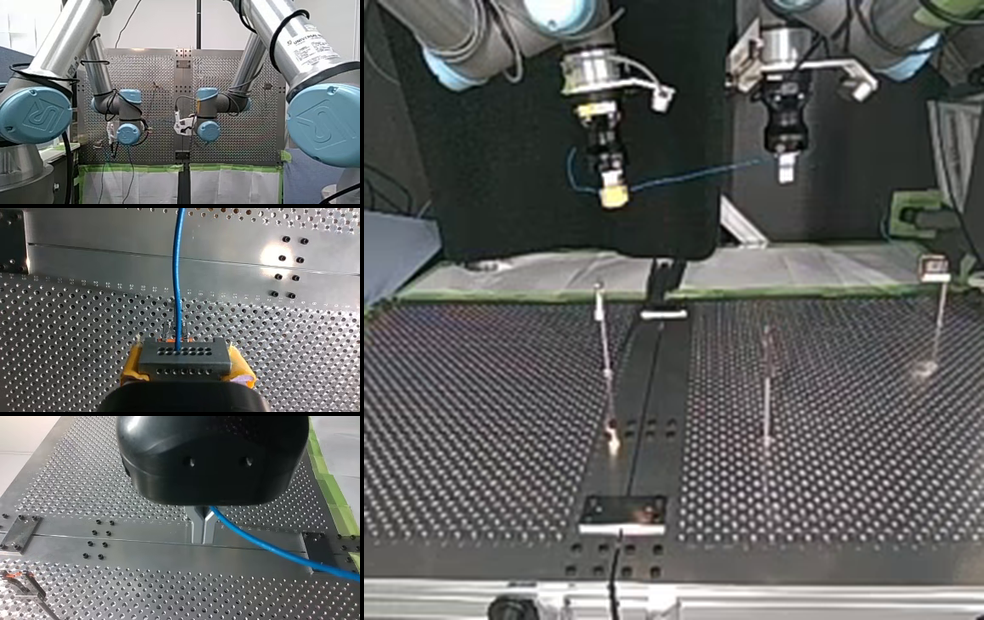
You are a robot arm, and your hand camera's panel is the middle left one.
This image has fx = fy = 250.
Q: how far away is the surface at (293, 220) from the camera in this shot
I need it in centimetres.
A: It's about 40.7 centimetres away.
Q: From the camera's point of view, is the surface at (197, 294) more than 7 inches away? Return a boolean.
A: true
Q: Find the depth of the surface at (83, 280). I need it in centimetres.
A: Depth: 43.3 centimetres.
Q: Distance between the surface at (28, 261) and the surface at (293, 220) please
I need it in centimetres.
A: I get 43.3 centimetres.
